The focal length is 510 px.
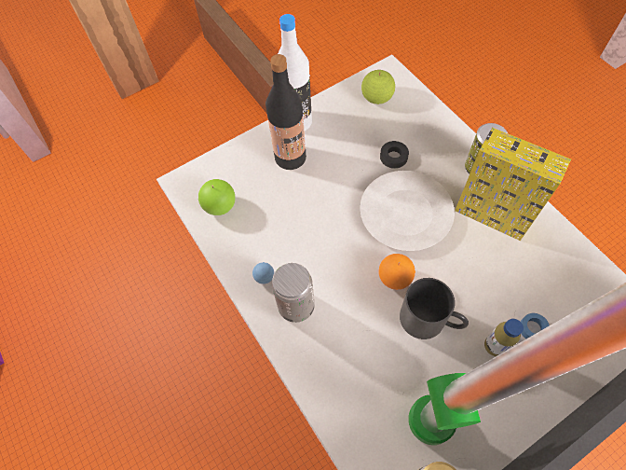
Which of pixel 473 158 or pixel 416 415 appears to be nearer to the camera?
pixel 416 415

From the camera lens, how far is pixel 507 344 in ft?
2.989

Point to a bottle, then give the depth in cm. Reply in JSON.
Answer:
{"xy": [285, 117], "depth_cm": 104.5}

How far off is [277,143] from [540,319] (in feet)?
2.140

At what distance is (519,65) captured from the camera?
2.414 m

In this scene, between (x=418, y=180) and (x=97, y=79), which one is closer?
(x=418, y=180)

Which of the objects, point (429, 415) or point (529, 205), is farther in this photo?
point (529, 205)

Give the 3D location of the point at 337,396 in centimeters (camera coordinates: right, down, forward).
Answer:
(4.6, 30.3, 95.7)

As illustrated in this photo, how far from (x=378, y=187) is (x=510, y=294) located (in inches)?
14.14

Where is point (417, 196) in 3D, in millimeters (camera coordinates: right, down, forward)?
(237, -87, 1153)

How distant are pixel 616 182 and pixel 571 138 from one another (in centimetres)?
26.2

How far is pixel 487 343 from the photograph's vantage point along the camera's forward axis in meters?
0.972

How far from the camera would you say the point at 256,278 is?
104.1 centimetres

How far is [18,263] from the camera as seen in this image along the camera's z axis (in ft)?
6.618

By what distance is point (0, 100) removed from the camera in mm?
1952

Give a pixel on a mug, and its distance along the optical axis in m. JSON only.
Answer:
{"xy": [428, 308], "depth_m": 1.028}

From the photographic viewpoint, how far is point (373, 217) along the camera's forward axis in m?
1.123

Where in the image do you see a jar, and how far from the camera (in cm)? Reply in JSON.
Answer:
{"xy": [293, 292], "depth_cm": 91.4}

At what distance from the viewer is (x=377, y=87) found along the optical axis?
122.7 centimetres

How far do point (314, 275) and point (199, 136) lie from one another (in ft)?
4.640
